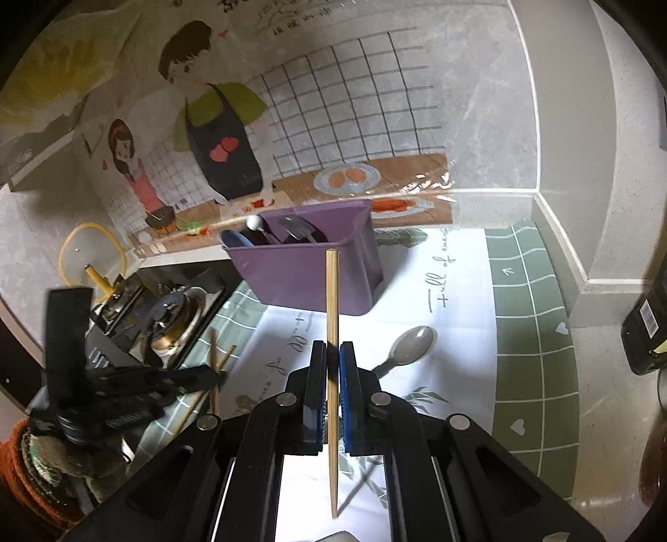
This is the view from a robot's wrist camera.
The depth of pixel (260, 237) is 35.8 cm.
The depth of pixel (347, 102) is 30.4 cm.
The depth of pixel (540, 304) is 21.2 cm.
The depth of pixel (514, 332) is 21.2 cm.
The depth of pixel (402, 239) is 38.0 cm.
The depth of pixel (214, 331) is 34.5 cm.
